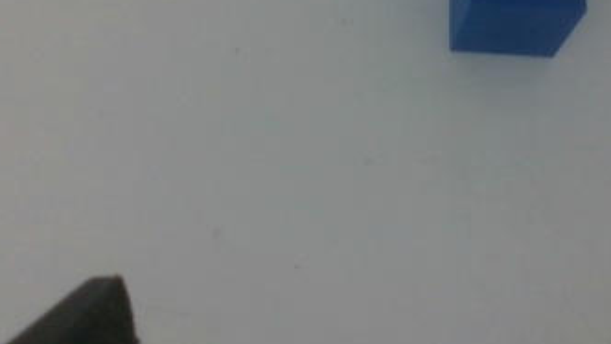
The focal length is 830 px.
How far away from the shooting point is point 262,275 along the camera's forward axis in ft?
1.19

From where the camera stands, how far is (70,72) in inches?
15.39

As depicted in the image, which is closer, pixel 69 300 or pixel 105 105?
pixel 69 300

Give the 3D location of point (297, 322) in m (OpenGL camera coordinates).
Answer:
(-0.003, -0.063, -0.357)

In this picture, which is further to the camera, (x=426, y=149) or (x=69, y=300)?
(x=426, y=149)

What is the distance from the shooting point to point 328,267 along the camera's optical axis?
0.36 meters

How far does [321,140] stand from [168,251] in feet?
0.27

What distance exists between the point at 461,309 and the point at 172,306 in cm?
12.2

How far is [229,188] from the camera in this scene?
14.72 inches

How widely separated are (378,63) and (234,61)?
0.07m

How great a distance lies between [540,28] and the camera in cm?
36.2

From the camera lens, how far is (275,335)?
1.165 ft

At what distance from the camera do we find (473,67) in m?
0.39

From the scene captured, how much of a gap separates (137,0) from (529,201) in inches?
8.16

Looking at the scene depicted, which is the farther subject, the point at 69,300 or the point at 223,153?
the point at 223,153

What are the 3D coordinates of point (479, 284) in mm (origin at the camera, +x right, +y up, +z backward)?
(75, -49, -361)

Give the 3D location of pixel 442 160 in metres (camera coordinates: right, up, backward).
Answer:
(0.063, 0.005, -0.378)

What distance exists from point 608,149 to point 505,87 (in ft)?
0.18

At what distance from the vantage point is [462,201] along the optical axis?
37.2cm

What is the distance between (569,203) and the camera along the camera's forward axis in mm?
372

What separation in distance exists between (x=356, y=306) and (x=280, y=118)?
9.2 centimetres
